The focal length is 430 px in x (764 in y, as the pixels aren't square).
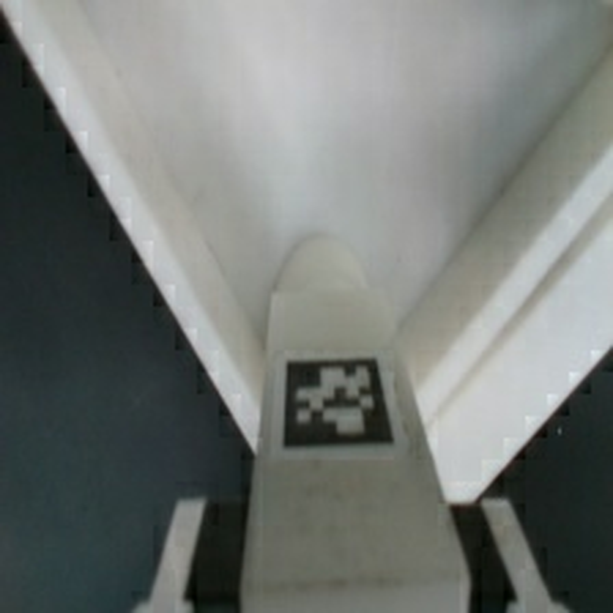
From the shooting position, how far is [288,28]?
0.13m

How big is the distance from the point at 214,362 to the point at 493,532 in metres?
0.07

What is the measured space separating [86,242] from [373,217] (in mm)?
92

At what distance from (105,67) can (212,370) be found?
55mm

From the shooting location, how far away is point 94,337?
0.475 ft

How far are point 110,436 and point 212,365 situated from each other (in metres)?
0.06

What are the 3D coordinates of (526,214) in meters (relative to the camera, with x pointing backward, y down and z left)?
(-0.128, -0.014, -0.063)

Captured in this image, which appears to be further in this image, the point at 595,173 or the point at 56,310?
the point at 56,310

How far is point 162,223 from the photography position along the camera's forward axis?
0.11 metres

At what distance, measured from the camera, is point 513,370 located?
0.12m

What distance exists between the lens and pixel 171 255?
0.365ft

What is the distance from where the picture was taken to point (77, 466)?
154 mm

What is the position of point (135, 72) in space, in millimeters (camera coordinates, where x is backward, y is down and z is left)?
(-126, -37, 51)

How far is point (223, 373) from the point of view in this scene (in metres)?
0.12

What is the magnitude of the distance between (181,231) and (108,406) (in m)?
0.05

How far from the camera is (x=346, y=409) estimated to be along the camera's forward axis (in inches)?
3.09

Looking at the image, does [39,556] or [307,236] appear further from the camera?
[39,556]

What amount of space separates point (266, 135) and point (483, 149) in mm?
68

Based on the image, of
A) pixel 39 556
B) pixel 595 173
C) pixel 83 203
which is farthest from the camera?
pixel 39 556

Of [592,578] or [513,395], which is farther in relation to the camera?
[592,578]

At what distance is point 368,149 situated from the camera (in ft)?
0.44

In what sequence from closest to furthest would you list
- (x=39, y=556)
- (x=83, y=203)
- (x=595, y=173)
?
1. (x=595, y=173)
2. (x=83, y=203)
3. (x=39, y=556)

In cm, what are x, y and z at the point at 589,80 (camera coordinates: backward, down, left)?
(-13.5, -3.9, -8.7)
